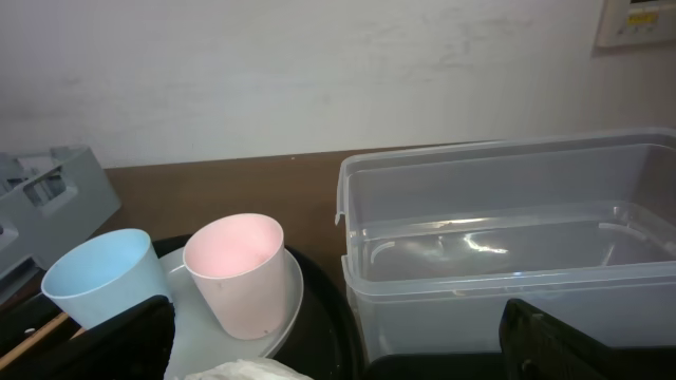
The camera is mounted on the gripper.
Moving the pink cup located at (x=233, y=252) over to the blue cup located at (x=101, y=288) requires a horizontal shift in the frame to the left.
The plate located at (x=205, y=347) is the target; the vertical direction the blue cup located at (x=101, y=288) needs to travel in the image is down.
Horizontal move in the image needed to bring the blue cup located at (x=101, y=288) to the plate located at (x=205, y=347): right.
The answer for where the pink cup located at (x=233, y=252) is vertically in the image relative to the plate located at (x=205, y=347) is up.
